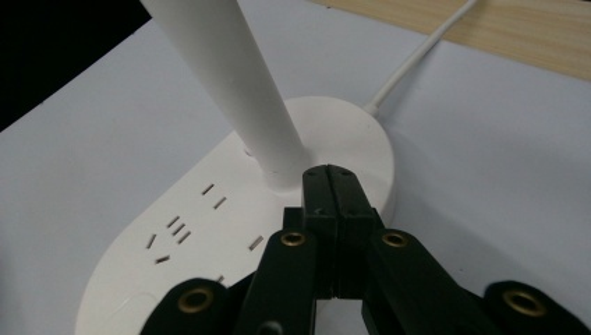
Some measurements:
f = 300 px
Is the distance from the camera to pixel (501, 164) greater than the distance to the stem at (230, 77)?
Yes
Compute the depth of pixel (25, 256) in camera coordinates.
0.219 meters
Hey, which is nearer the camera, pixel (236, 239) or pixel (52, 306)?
Pixel (236, 239)
